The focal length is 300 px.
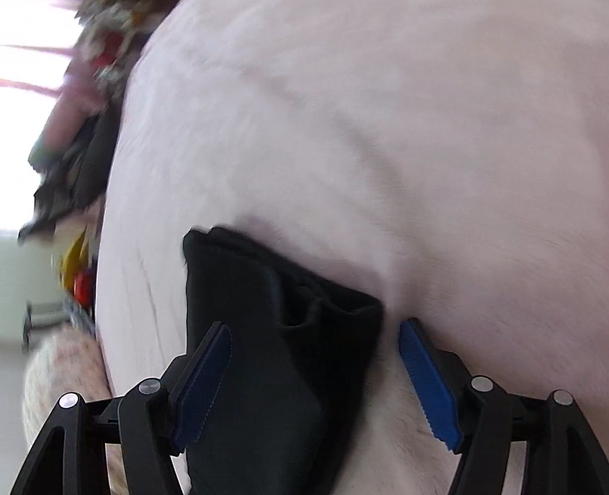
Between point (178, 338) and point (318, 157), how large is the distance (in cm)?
22.8

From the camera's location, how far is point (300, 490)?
0.441ft

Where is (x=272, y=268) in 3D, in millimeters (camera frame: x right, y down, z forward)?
(-17, 12, 162)

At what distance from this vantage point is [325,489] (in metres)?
0.131

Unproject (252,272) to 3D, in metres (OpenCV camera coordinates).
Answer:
(-0.030, 0.014, 0.171)

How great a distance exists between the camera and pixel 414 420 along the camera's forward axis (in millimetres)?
106

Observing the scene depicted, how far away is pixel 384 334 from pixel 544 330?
0.217 feet

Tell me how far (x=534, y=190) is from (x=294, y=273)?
11.8 centimetres

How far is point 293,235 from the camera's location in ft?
0.540

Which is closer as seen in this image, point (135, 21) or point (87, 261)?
point (135, 21)

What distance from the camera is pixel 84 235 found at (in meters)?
1.509

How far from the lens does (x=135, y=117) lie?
532 millimetres

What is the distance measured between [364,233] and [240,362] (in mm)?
111

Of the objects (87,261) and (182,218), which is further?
(87,261)

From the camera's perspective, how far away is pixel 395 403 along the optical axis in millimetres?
113

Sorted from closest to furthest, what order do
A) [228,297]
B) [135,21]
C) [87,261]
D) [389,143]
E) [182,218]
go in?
1. [389,143]
2. [228,297]
3. [182,218]
4. [135,21]
5. [87,261]

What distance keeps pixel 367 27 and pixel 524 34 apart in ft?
0.297

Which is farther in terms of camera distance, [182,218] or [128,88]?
[128,88]

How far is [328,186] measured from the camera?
0.491ft

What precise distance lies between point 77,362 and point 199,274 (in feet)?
3.015

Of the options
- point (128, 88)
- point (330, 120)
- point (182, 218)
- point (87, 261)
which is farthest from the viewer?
point (87, 261)

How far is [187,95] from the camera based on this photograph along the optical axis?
310mm

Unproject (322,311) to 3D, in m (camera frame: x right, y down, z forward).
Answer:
(0.008, 0.028, 0.131)
